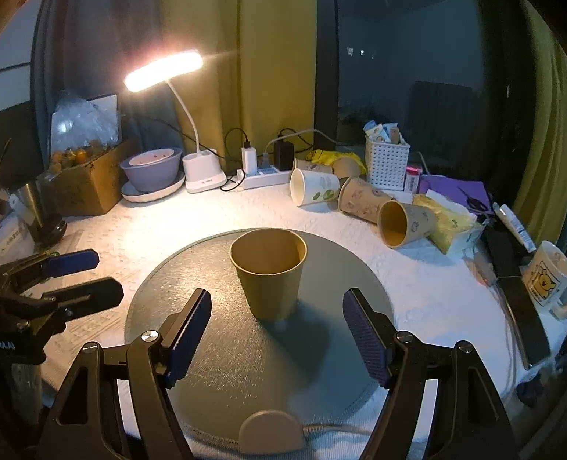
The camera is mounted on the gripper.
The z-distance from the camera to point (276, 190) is 51.4 cm.
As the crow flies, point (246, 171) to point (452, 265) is 47.3 cm.
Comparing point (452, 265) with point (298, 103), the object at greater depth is point (298, 103).
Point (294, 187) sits 46.1 cm from the camera.
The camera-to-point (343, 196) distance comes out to 38.8 cm.
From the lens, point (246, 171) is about 52.4 cm away.
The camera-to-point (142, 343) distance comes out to 6.5 cm.
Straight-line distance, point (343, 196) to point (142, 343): 37.4 cm.
